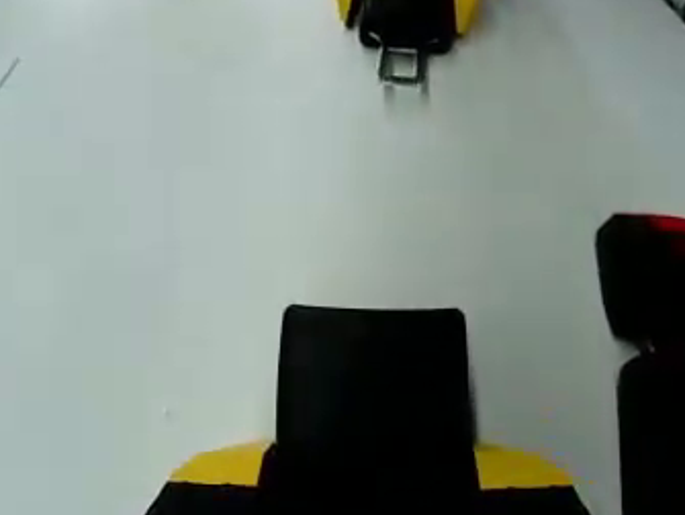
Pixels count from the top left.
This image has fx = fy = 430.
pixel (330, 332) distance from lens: 113mm
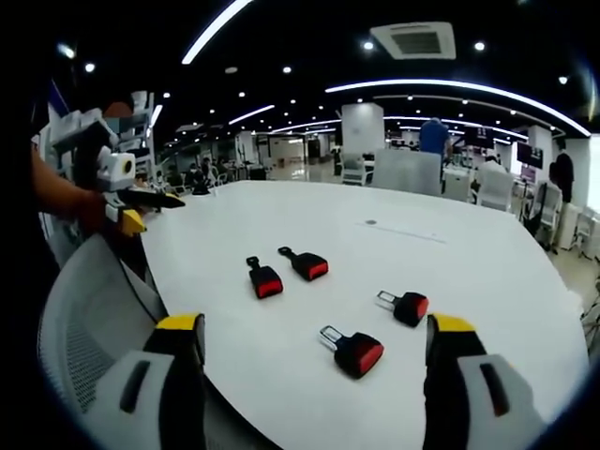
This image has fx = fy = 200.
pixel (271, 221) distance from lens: 711mm
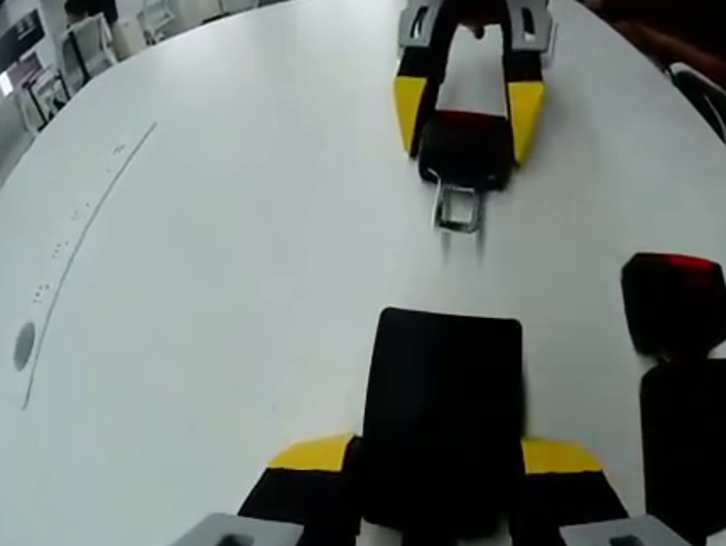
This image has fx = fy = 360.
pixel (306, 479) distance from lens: 80mm
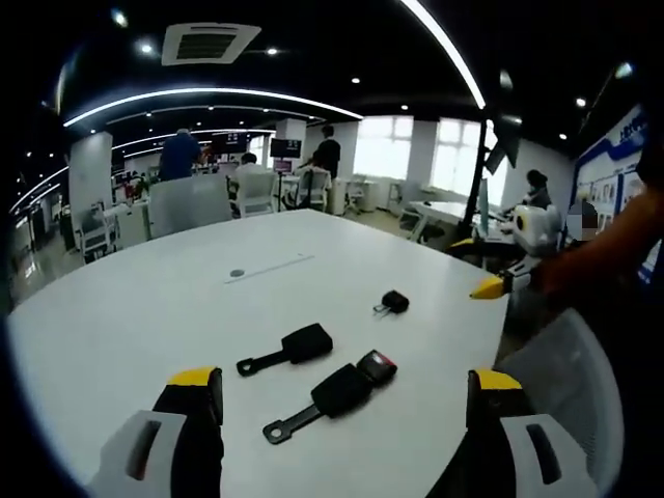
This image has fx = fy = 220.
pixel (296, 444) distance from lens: 194mm
